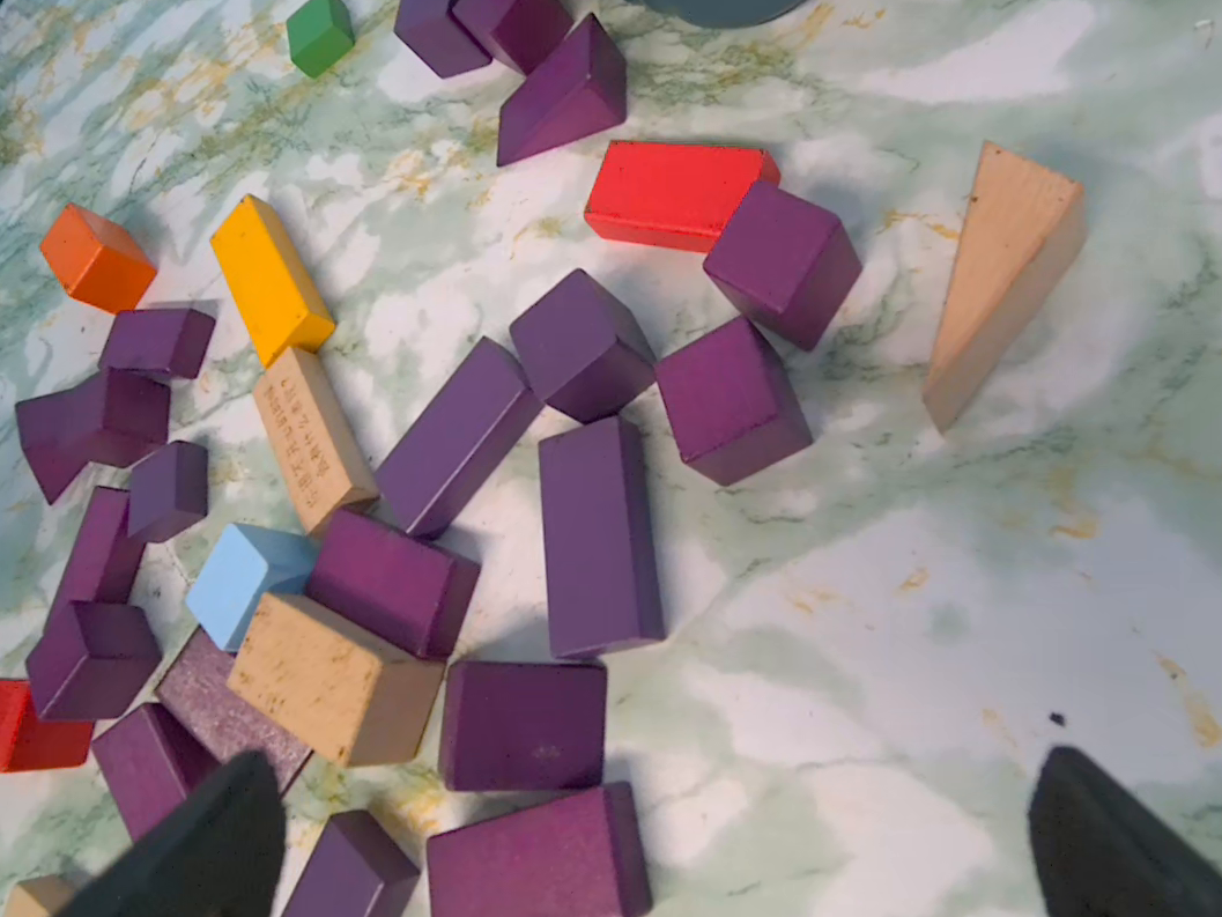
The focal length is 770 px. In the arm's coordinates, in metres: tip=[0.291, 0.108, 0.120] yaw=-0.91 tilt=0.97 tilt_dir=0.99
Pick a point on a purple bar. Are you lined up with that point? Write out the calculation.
Purple bar: pixel (526, 716)
Where the gripper would land, going straight down: (833, 769)
Offset right in the image ≈ -0.077 m
Offset up in the image ≈ 0.010 m
Image right, in the arm's axes = (cos(yaw), sin(yaw)) = (cos(-0.91), sin(-0.91)) = (0.614, -0.790)
Image up, in the arm's axes = (-sin(yaw), cos(yaw)) = (0.790, 0.614)
Move = offset right × image right + offset up × image up = -0.077 × (0.614, -0.790) + 0.010 × (0.790, 0.614) = (-0.039, 0.067) m
Target = tip + move = (0.291, 0.108) + (-0.039, 0.067) = (0.252, 0.175) m
Length of the move = √((-0.039)² + 0.067²) = 0.078 m
Lined up (within 0.02 m)? 0.078 ≥ 0.02, so no
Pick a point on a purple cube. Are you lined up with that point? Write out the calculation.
Purple cube: pixel (356, 879)
Where the gripper would land, going straight down: (833, 769)
Offset right in the image ≈ -0.131 m
Offset up in the image ≈ -0.029 m
Image right, in the arm's axes = (cos(yaw), sin(yaw)) = (cos(-0.91), sin(-0.91)) = (0.614, -0.790)
Image up, in the arm's axes = (-sin(yaw), cos(yaw)) = (0.790, 0.614)
Move = offset right × image right + offset up × image up = -0.131 × (0.614, -0.790) + (-0.029) × (0.790, 0.614) = (-0.103, 0.086) m
Target = tip + move = (0.291, 0.108) + (-0.103, 0.086) = (0.188, 0.194) m
Length of the move = √((-0.103)² + 0.086²) = 0.134 m
Lined up (within 0.02 m)? 0.134 ≥ 0.02, so no
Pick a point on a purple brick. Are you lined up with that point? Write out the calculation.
Purple brick: pixel (480, 412)
Where the gripper would land, going straight down: (833, 769)
Offset right in the image ≈ -0.102 m
Offset up in the image ≈ 0.096 m
Image right, in the arm's axes = (cos(yaw), sin(yaw)) = (cos(-0.91), sin(-0.91)) = (0.614, -0.790)
Image up, in the arm's axes = (-sin(yaw), cos(yaw)) = (0.790, 0.614)
Move = offset right × image right + offset up × image up = -0.102 × (0.614, -0.790) + 0.096 × (0.790, 0.614) = (0.013, 0.140) m
Target = tip + move = (0.291, 0.108) + (0.013, 0.140) = (0.304, 0.248) m
Length of the move = √(0.013² + 0.140²) = 0.141 m
Lined up (within 0.02 m)? 0.141 ≥ 0.02, so no
